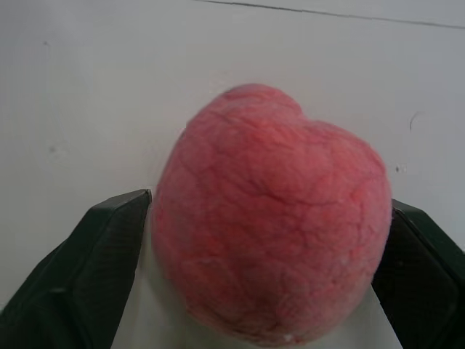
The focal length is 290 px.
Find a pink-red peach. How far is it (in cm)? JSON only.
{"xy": [269, 219], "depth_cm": 5.6}
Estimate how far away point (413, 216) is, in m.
0.071
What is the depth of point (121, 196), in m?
0.087
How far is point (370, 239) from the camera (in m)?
0.063
